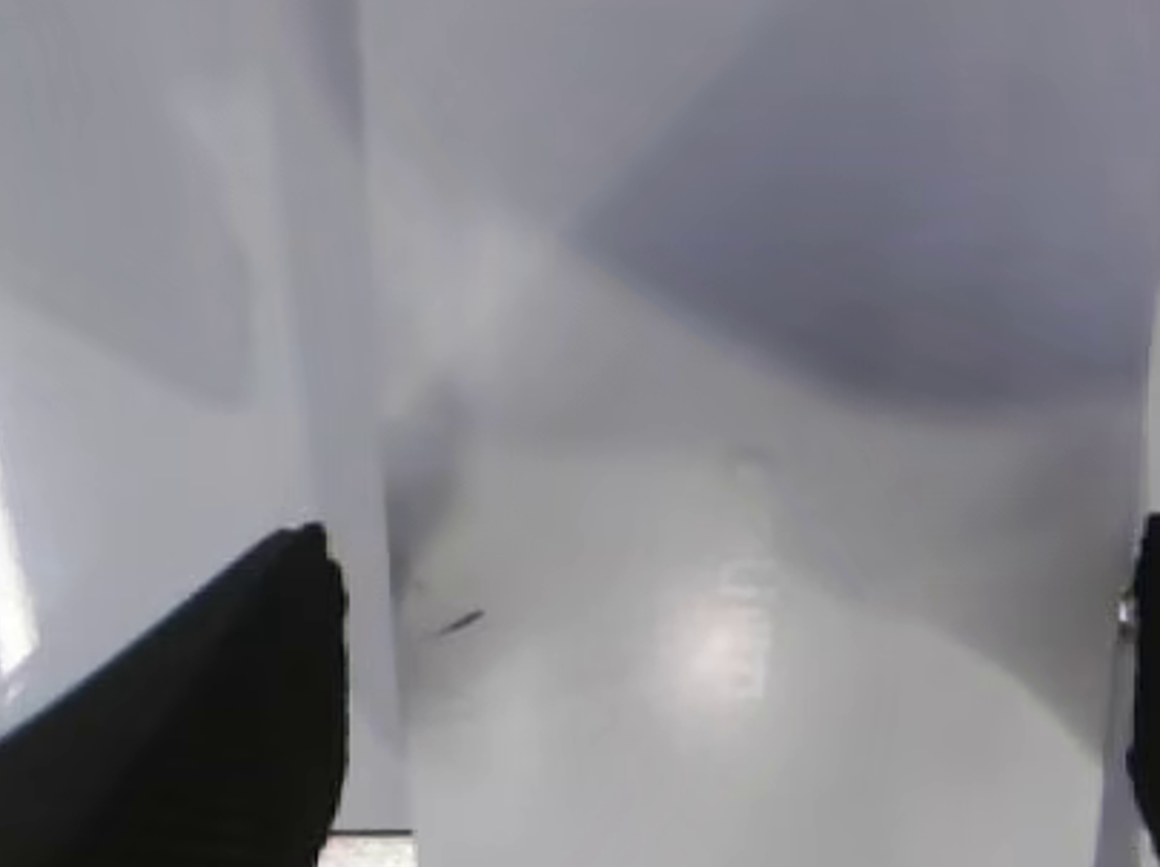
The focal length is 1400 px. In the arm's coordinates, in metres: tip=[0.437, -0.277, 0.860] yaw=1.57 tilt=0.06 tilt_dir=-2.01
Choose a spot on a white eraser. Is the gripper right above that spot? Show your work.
White eraser: at (771, 399)
Going straight down, the gripper lands at: (732, 611)
Error right in the image ≈ 0.004 m
Error up in the image ≈ 0.021 m
Image right, in the arm's axes = (cos(yaw), sin(yaw)) = (cos(1.57), sin(1.57)) = (0.001, 1.000)
Image up, in the arm's axes = (-sin(yaw), cos(yaw)) = (-1.000, 0.001)
Move = error right * image right + error up * image up = 0.004 * (0.001, 1.000) + 0.021 * (-1.000, 0.001) = (-0.021, 0.004) m
Target = tip + move = (0.437, -0.277) + (-0.021, 0.004) = (0.416, -0.273) m
Length of the move = sqrt((-0.021)^2 + 0.004^2) = 0.021 m
Lined up (within 0.02 m)? 0.021 >= 0.02, so no
